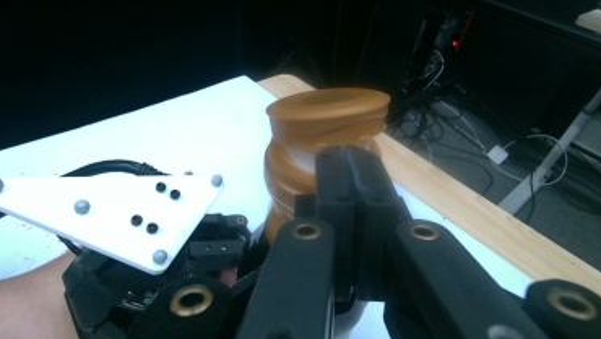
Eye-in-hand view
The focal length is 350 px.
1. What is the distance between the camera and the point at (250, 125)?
Roughly 50.9 centimeters.
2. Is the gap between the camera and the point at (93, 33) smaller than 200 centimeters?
yep
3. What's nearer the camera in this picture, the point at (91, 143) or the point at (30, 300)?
The closer one is the point at (30, 300).
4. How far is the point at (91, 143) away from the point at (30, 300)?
30.1 centimeters
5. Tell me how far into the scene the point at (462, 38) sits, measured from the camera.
Somewhere near 179.3 centimeters.
